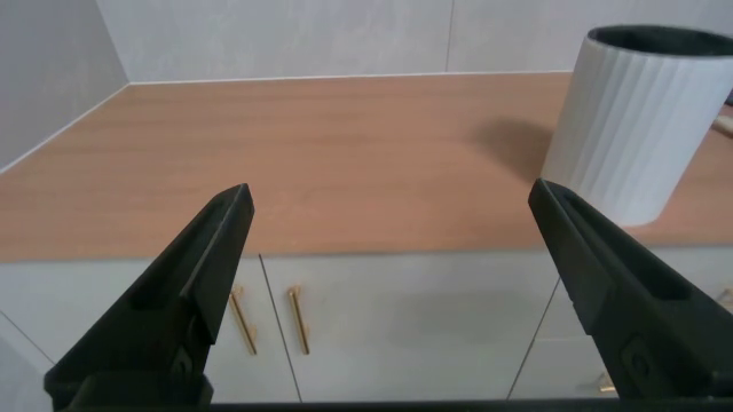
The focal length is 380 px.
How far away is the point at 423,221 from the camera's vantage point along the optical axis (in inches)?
18.67

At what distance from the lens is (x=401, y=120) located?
722 mm

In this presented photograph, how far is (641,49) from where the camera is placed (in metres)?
0.422

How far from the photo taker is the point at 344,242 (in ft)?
1.457

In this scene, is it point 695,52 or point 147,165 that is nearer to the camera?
point 695,52

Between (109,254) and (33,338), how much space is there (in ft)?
0.881

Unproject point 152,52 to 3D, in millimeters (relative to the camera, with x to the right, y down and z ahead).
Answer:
(-501, -377, 868)

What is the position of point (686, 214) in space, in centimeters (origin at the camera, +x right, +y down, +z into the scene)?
(42.4, 0.4, 48.4)

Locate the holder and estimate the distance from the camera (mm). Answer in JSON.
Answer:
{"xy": [643, 120], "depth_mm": 384}

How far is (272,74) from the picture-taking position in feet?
3.003

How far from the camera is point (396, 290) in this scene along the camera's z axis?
504 millimetres

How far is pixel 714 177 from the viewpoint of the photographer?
1.838 feet

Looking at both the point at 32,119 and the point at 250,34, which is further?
the point at 250,34

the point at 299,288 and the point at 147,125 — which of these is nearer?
the point at 299,288

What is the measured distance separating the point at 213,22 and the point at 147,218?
561mm

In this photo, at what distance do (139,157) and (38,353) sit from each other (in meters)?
0.345

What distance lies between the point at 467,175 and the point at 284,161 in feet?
0.939

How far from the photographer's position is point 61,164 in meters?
0.599
